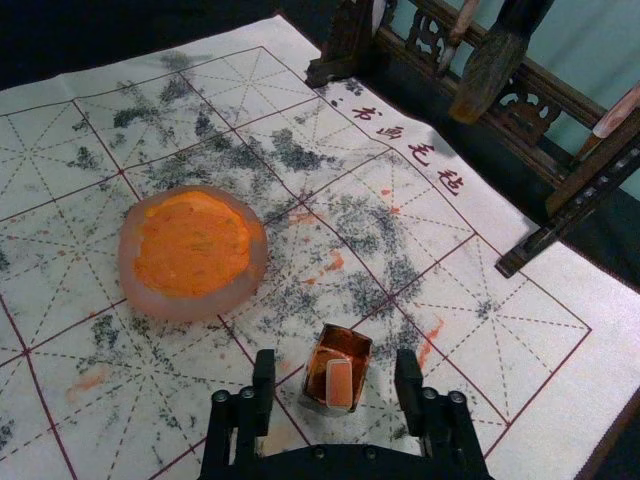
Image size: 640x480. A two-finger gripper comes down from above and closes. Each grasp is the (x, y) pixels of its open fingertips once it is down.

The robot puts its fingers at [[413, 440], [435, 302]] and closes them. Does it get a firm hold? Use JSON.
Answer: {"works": false, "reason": "misses"}

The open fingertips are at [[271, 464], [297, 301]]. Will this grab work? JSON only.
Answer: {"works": false, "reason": "slips"}

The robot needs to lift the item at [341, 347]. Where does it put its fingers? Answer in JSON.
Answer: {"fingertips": [[288, 361], [375, 398]]}

